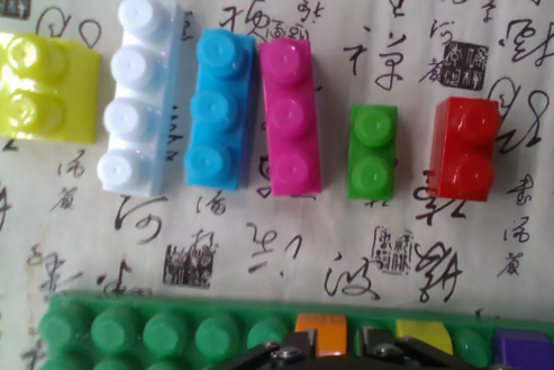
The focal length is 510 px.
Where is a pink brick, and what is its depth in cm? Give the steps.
Position in the image: (287, 56)
Endpoints: (284, 38), (297, 195)
Span in pixels = sqrt((297 - 284)^2 + (195 - 38)^2) = 158 px
True span: about 9.0 cm
Distance from the camera = focal length * true span / span in pixels = 510 * 9.0 / 158 = 29.1 cm
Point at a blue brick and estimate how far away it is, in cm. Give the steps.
Position in the image: (224, 102)
Endpoints: (214, 188), (231, 33)
Span in pixels = sqrt((231 - 214)^2 + (188 - 33)^2) = 156 px
True span: about 9.1 cm
Distance from the camera = focal length * true span / span in pixels = 510 * 9.1 / 156 = 29.8 cm
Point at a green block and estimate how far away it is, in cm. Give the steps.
Position in the image: (373, 118)
Endpoints: (370, 199), (374, 106)
Span in pixels = sqrt((374 - 370)^2 + (199 - 106)^2) = 93 px
True span: about 5.8 cm
Distance from the camera = focal length * true span / span in pixels = 510 * 5.8 / 93 = 31.8 cm
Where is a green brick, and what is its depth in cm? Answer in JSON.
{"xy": [121, 341], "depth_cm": 31.2}
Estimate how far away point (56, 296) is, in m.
0.33
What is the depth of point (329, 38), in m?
0.34
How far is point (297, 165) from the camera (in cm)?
29.2
